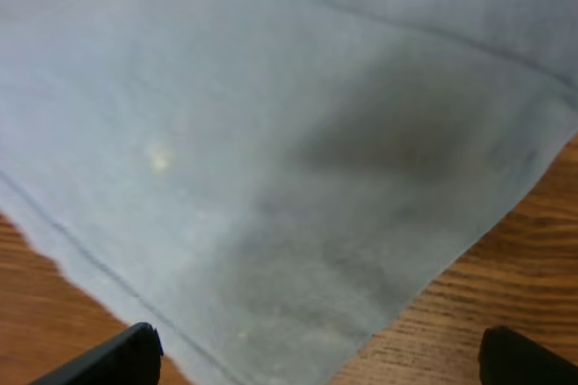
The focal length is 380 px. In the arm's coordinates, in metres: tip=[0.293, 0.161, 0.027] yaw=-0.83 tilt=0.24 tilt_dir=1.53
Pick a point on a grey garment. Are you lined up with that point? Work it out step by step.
Grey garment: pixel (254, 155)
Spot straight below the gripper: (338, 278)
Error right in the image ≈ -0.029 m
Error up in the image ≈ 0.042 m
Image right, in the arm's axes = (cos(yaw), sin(yaw)) = (cos(-0.83), sin(-0.83)) = (0.675, -0.738)
Image up, in the arm's axes = (-sin(yaw), cos(yaw)) = (0.738, 0.675)
Move = error right * image right + error up * image up = -0.029 * (0.675, -0.738) + 0.042 * (0.738, 0.675) = (0.011, 0.050) m
Target = tip + move = (0.293, 0.161) + (0.011, 0.050) = (0.304, 0.211) m
Distance to move = sqrt(0.011^2 + 0.050^2) = 0.051 m
Lined up (within 0.02 m)? 0.051 >= 0.02, so no
